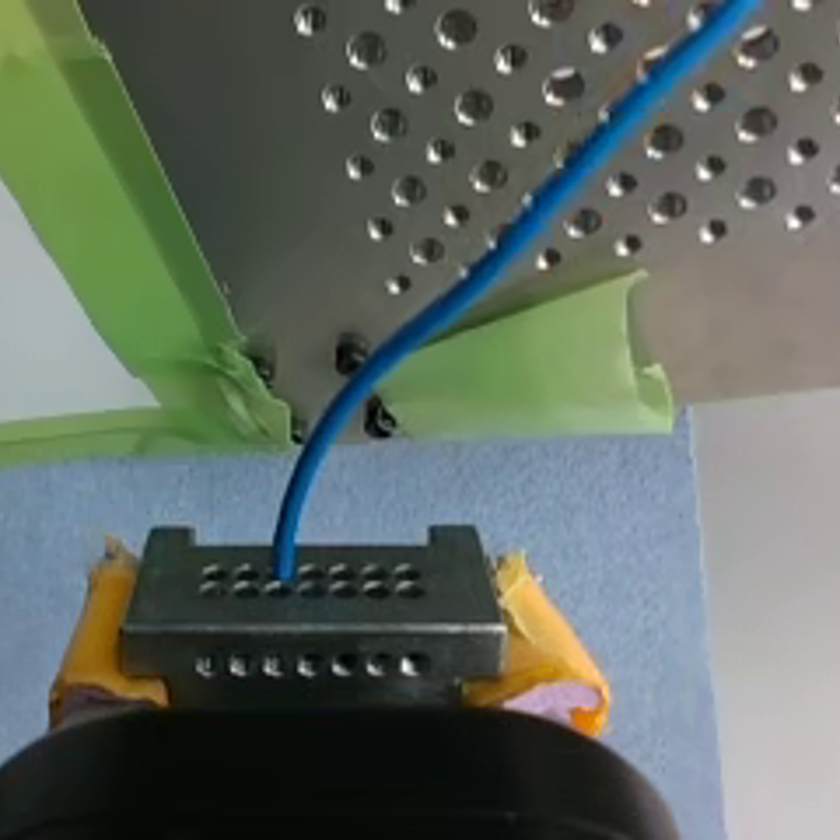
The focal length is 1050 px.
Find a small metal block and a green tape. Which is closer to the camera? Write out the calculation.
Small metal block: pixel (372, 631), depth ≈ 10.6 cm
Green tape: pixel (530, 376), depth ≈ 29.6 cm
Depths: 10.6 < 29.6
Closer: small metal block
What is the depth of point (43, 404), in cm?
36.0
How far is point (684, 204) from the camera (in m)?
0.261
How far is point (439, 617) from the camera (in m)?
0.108
